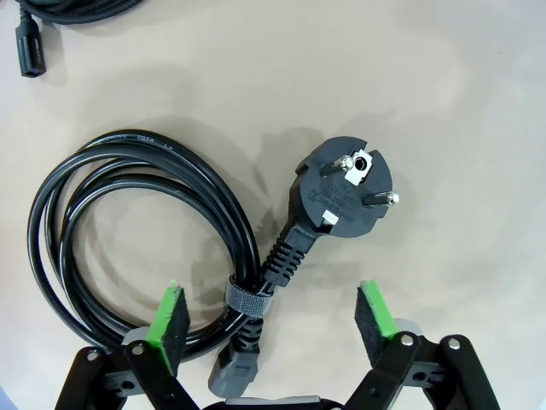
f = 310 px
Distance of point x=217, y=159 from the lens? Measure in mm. around 139 millimeters
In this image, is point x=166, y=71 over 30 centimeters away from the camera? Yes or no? no
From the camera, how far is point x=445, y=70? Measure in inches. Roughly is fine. around 5 inches
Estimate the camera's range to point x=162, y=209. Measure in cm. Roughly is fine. around 14 centimeters
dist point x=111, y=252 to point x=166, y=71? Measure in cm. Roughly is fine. around 10 centimeters
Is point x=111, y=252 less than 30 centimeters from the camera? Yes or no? yes
